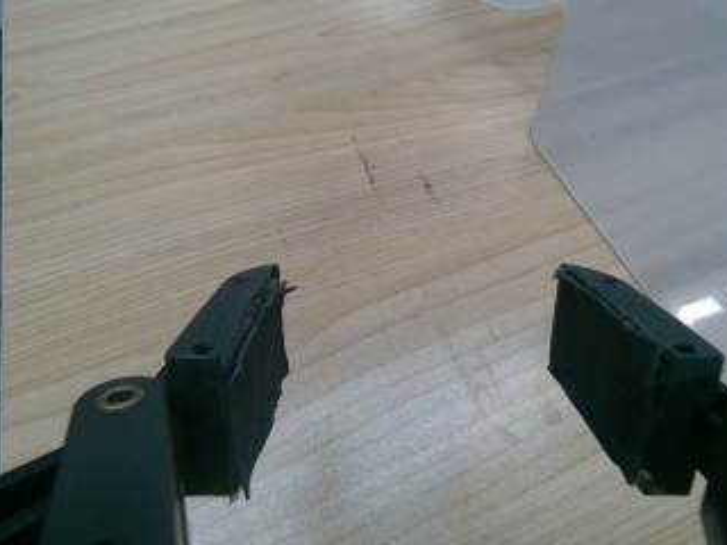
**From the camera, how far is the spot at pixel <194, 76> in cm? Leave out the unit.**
24.8

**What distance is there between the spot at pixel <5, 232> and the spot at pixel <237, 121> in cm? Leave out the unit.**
10.6

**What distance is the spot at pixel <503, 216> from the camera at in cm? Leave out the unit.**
19.9

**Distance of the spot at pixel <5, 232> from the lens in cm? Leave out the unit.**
20.0

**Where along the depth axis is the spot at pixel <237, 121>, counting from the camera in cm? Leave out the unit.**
23.1

